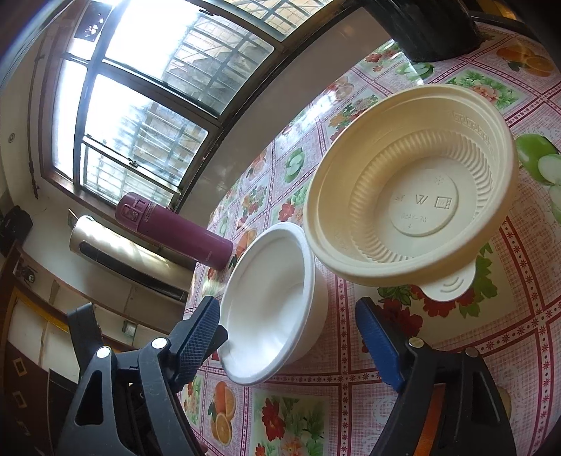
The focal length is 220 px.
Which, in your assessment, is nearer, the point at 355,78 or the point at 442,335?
the point at 442,335

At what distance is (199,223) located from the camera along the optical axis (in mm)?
1605

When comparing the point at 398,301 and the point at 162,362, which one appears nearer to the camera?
the point at 162,362

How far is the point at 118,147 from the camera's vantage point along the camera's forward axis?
118.8 centimetres

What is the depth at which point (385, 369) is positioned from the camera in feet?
0.23

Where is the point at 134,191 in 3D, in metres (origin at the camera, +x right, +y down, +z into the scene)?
(-1.363, -0.447, 1.568)

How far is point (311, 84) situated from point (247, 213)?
83.0 cm

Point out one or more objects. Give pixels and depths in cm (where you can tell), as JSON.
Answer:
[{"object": "white foam bowl", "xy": [270, 309], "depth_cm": 20.2}, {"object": "counter", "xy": [491, 316]}]

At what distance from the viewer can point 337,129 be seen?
0.881ft

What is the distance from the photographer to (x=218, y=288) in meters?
0.36

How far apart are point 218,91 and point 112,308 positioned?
1.97m

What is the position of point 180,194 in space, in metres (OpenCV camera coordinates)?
(-0.820, -0.362, 1.509)

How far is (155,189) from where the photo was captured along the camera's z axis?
1531 mm

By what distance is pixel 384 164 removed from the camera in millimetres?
155

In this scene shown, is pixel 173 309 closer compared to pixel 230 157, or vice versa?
pixel 230 157

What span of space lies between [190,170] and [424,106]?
5.086 feet

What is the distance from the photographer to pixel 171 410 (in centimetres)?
4.0

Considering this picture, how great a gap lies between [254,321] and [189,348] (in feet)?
0.40
